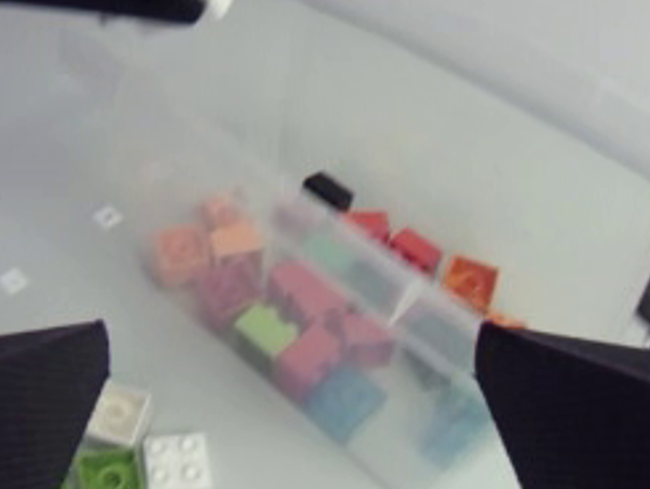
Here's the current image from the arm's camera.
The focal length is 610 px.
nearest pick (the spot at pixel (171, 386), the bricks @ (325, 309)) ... bricks @ (325, 309)
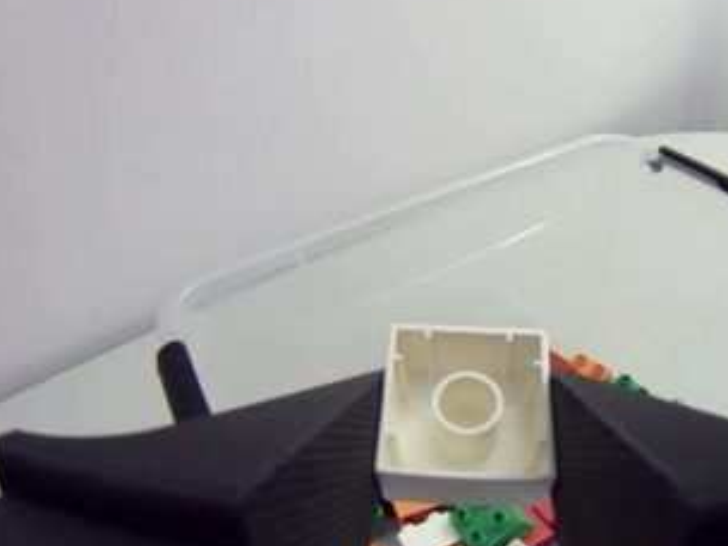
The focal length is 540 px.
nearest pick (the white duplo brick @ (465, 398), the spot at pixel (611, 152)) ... white duplo brick @ (465, 398)
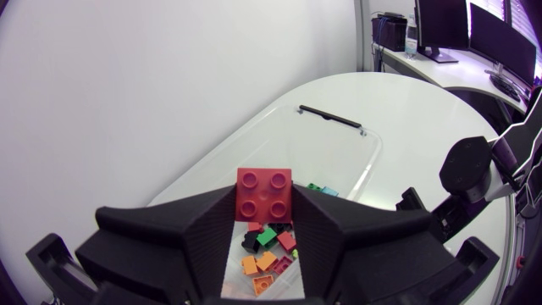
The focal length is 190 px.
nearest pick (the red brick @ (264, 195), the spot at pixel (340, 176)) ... red brick @ (264, 195)
